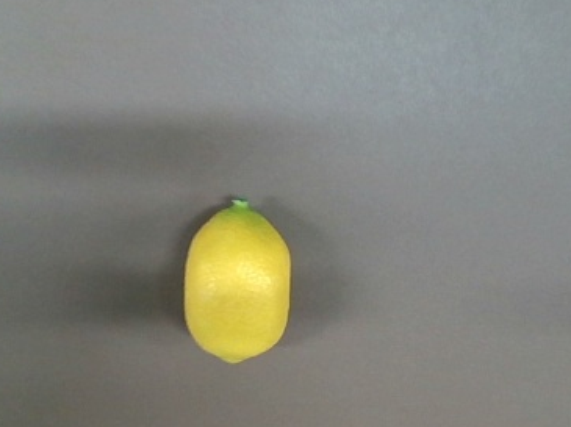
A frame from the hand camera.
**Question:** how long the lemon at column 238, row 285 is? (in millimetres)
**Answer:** 94 mm

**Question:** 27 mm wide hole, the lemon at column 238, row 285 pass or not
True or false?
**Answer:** False

